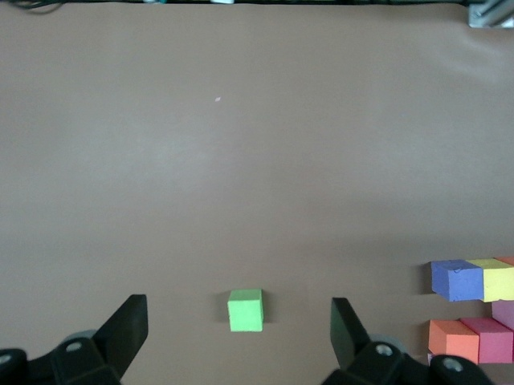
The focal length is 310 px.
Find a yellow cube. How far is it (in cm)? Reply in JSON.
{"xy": [499, 273], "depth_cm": 56.4}
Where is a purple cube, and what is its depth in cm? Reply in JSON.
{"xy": [458, 280], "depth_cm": 56.4}
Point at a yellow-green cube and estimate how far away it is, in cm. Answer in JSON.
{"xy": [245, 302], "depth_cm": 58.0}
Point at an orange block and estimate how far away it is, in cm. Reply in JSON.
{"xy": [452, 338], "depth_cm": 57.4}
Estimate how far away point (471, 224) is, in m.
0.615
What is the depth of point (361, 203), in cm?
61.8
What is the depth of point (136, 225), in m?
0.633
